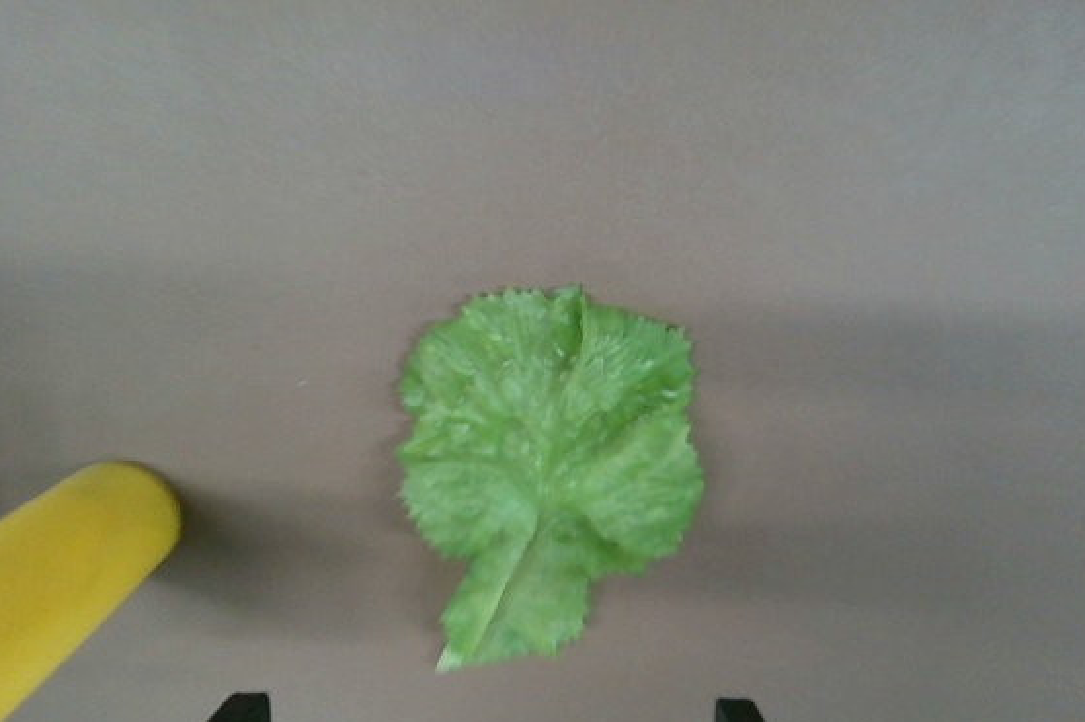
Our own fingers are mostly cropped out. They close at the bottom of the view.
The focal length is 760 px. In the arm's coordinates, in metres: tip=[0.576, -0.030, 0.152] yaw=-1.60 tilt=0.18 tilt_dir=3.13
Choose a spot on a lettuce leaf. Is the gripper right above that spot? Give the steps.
Lettuce leaf: pixel (547, 455)
Going straight down, the gripper lands at: (515, 501)
Error right in the picture ≈ 0.013 m
Error up in the picture ≈ 0.016 m
Picture right, in the arm's axes = (cos(yaw), sin(yaw)) = (cos(-1.60), sin(-1.60)) = (-0.029, -1.000)
Picture up, in the arm's axes = (-sin(yaw), cos(yaw)) = (1.000, -0.029)
Move = error right · picture right + error up · picture up = 0.013 · (-0.029, -1.000) + 0.016 · (1.000, -0.029) = (0.016, -0.013) m
Target = tip + move = (0.576, -0.030) + (0.016, -0.013) = (0.592, -0.043) m
Length of the move = √(0.016² + (-0.013)²) = 0.021 m
Lined up (within 0.02 m)? 0.021 ≥ 0.02, so no
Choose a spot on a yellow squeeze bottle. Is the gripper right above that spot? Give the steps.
Yellow squeeze bottle: pixel (22, 592)
Going straight down, the gripper lands at: (515, 501)
Error right in the picture ≈ -0.142 m
Error up in the picture ≈ 0.001 m
Picture right, in the arm's axes = (cos(yaw), sin(yaw)) = (cos(-1.60), sin(-1.60)) = (-0.029, -1.000)
Picture up, in the arm's axes = (-sin(yaw), cos(yaw)) = (1.000, -0.029)
Move = error right · picture right + error up · picture up = -0.142 · (-0.029, -1.000) + 0.001 · (1.000, -0.029) = (0.005, 0.142) m
Target = tip + move = (0.576, -0.030) + (0.005, 0.142) = (0.581, 0.112) m
Length of the move = √(0.005² + 0.142²) = 0.142 m
Lined up (within 0.02 m)? 0.142 ≥ 0.02, so no
